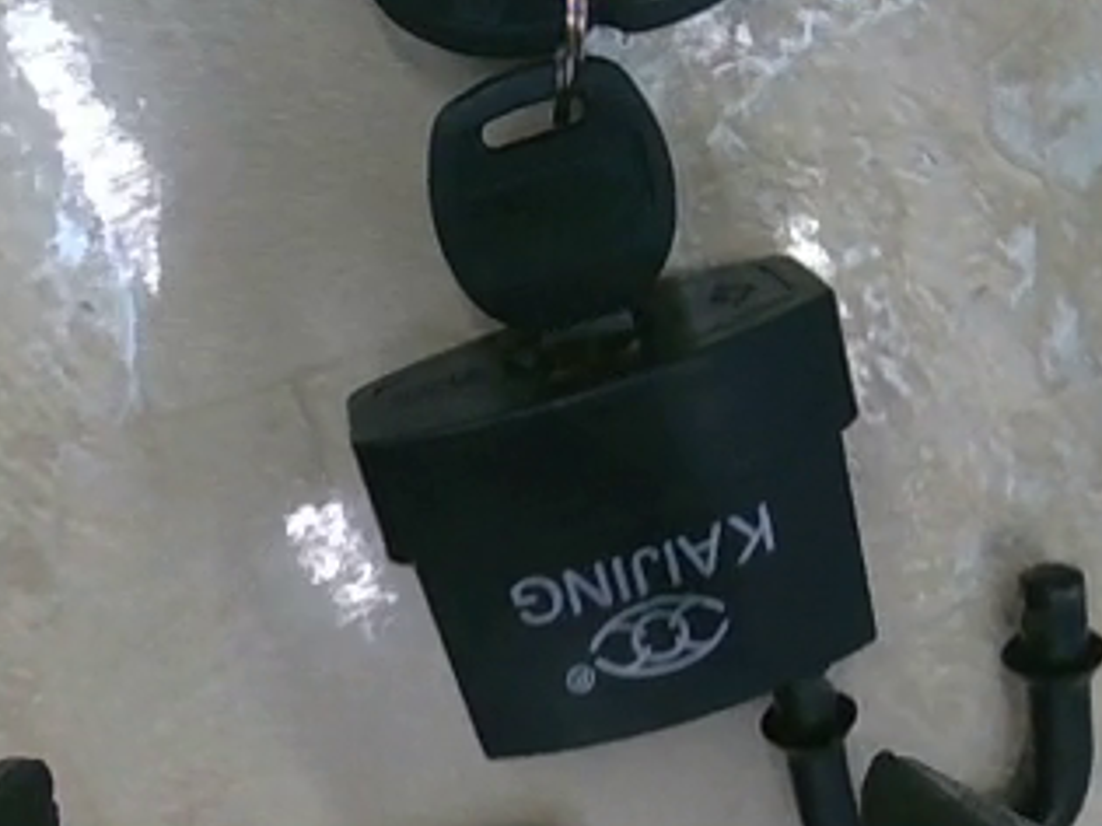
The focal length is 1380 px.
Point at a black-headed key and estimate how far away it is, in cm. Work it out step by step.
Pixel: (554, 222)
Edge pixels: (517, 70), (588, 316)
Span in the image = √((588 - 517)² + (316 - 70)²) = 256 px
True span ≈ 2.7 cm
Distance from the camera = focal length · true span / span in the image = 1380 · 2.7 / 256 = 14.6 cm
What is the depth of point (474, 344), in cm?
16.7
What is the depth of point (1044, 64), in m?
0.16
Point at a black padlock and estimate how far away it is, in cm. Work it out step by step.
Pixel: (617, 495)
Edge pixels: (420, 579), (842, 452)
Span in the image = √((842 - 420)² + (579 - 452)²) = 441 px
True span ≈ 5.1 cm
Distance from the camera = focal length · true span / span in the image = 1380 · 5.1 / 441 = 16.0 cm
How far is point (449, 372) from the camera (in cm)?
16.3
